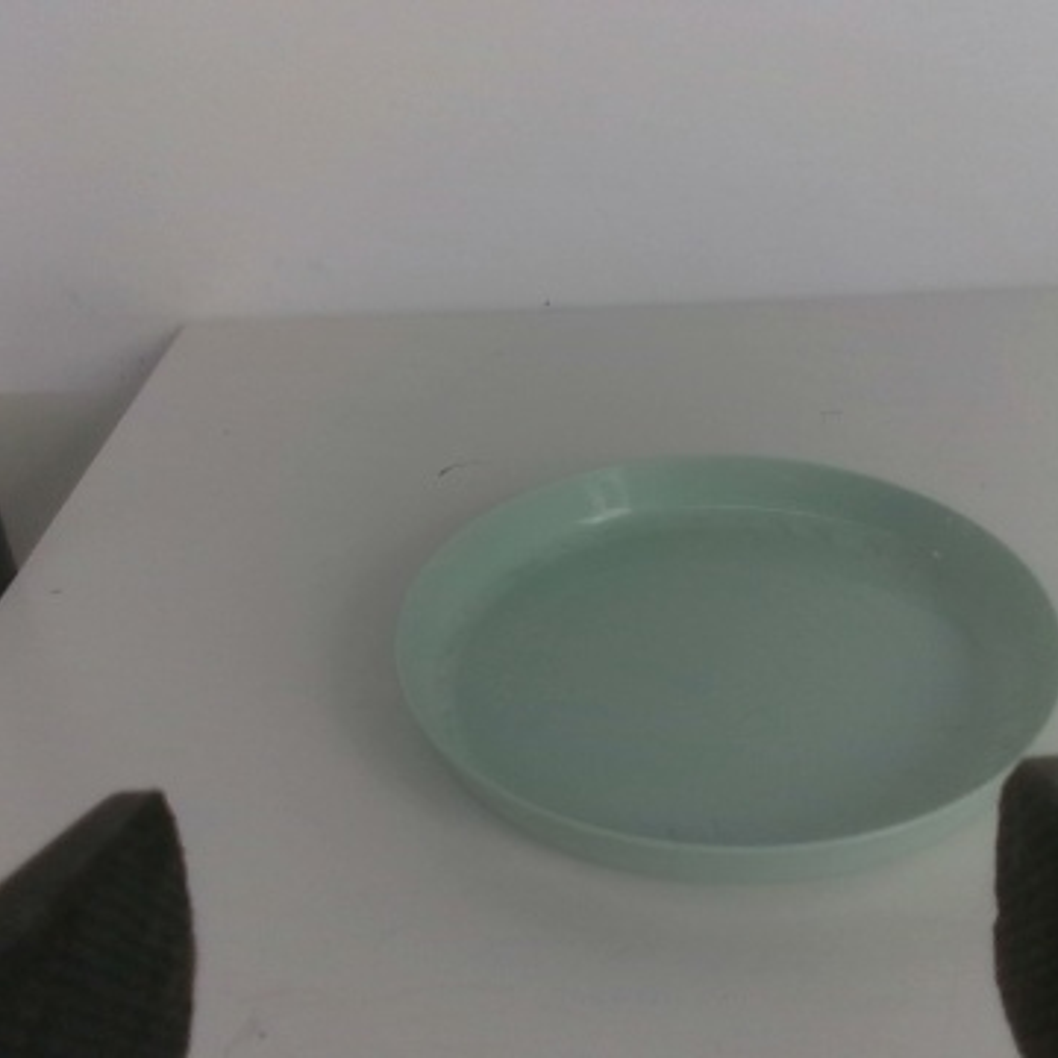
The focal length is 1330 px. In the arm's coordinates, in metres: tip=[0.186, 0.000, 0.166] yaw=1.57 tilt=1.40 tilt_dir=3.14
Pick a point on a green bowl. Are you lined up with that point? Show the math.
Green bowl: at (733, 659)
Going straight down, the gripper lands: below the picture
Gap right in the picture ≈ 0.048 m
Gap up in the picture ≈ 0.237 m
Picture right, in the arm's axes = (cos(yaw), sin(yaw)) = (cos(1.57), sin(1.57)) = (0.001, 1.000)
Picture up, in the arm's axes = (-sin(yaw), cos(yaw)) = (-1.000, 0.001)
Move = gap right × picture right + gap up × picture up = 0.048 × (0.001, 1.000) + 0.237 × (-1.000, 0.001) = (-0.237, 0.048) m
Target = tip + move = (0.186, 0.000) + (-0.237, 0.048) = (-0.051, 0.048) m
Distance to move = √((-0.237)² + 0.048²) = 0.242 m
Lined up (within 0.02 m)? 0.242 ≥ 0.02, so no
